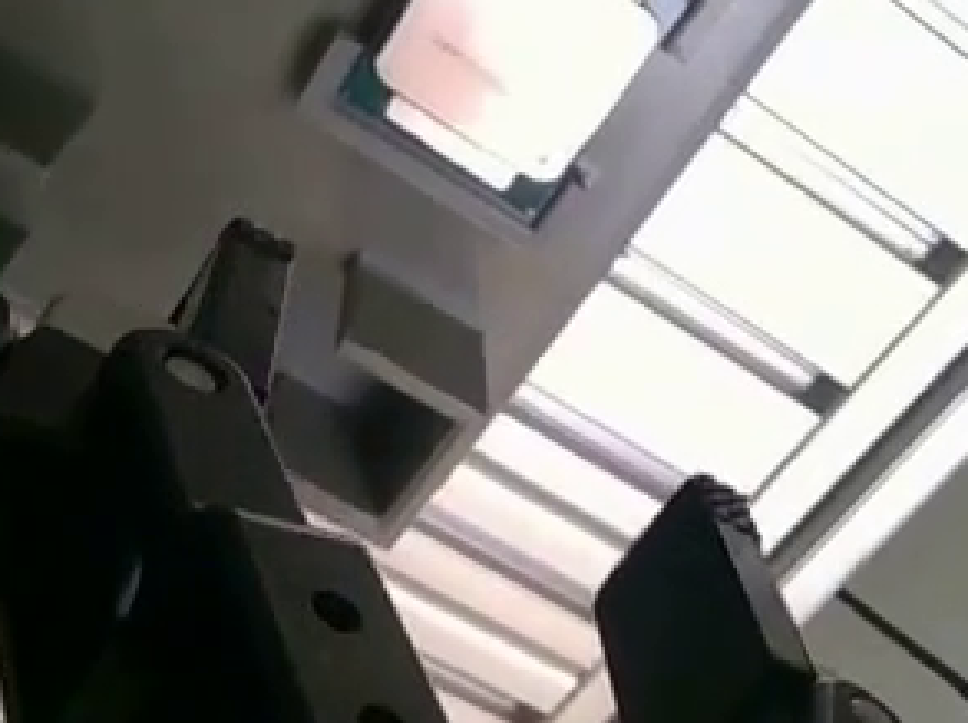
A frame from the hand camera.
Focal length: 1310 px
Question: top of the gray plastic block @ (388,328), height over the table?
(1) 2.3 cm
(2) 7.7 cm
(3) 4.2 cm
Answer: 3

